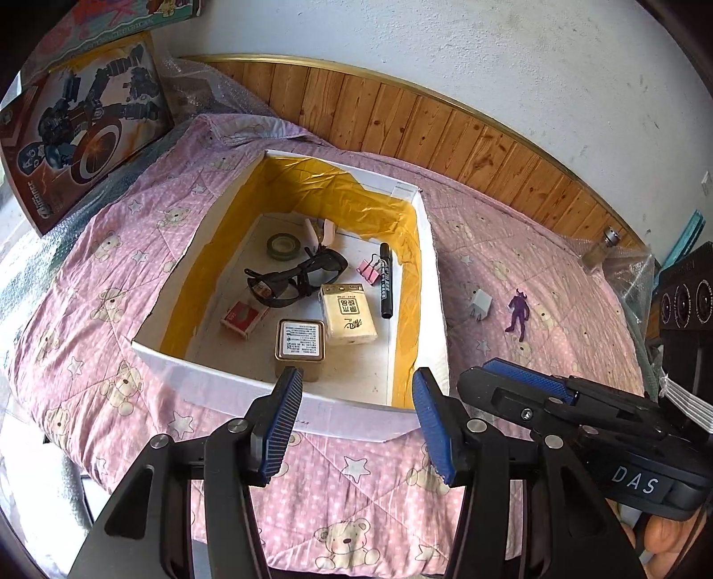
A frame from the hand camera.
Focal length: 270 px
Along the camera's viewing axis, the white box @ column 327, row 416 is 18.7 cm out.
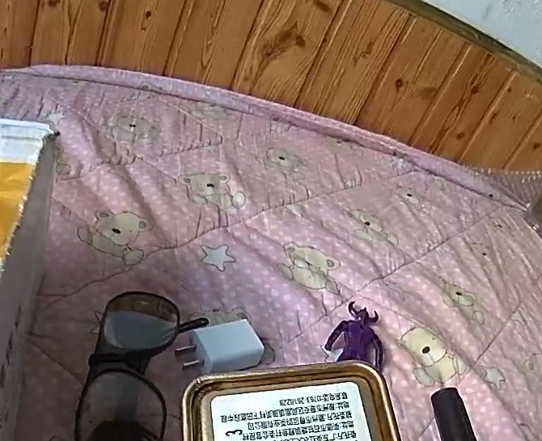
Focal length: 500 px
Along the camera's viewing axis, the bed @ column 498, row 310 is 50.9 cm out.
